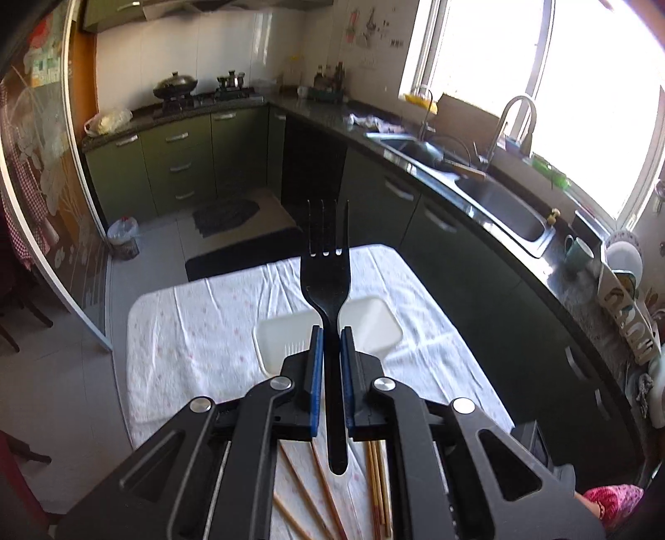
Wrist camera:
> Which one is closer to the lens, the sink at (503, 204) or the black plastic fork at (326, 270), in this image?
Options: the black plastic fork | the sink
the black plastic fork
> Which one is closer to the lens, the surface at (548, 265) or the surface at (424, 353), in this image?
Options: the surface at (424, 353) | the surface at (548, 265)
the surface at (424, 353)
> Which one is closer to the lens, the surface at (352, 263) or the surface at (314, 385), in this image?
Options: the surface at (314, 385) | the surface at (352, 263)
the surface at (314, 385)
